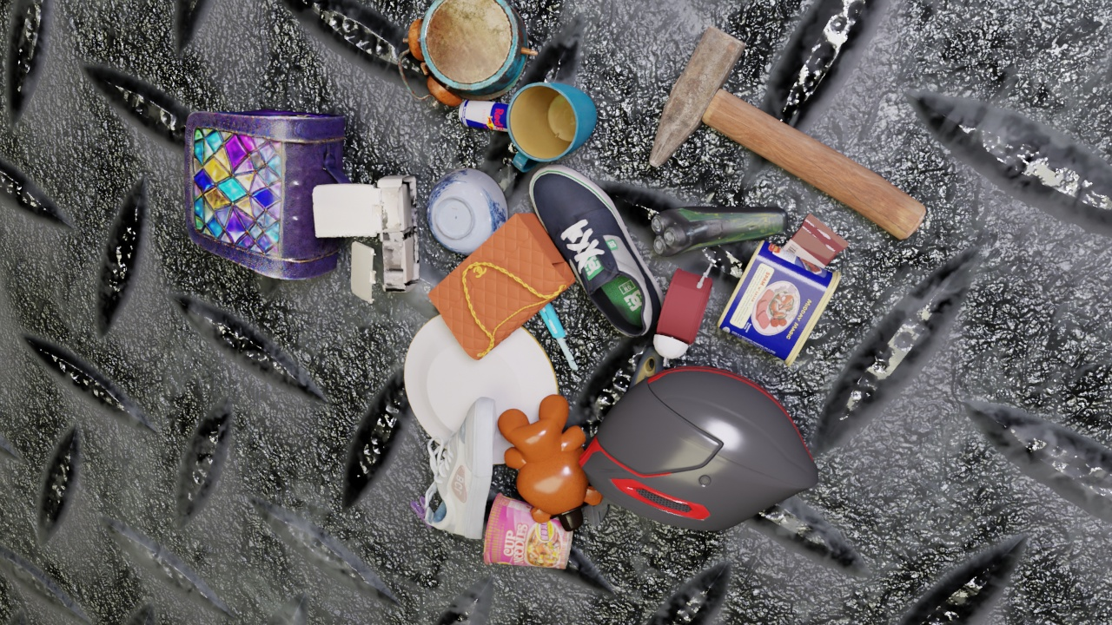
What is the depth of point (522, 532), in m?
1.038
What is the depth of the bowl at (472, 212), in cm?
100.7
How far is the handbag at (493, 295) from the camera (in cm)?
99.6
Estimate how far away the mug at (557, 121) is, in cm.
90.9
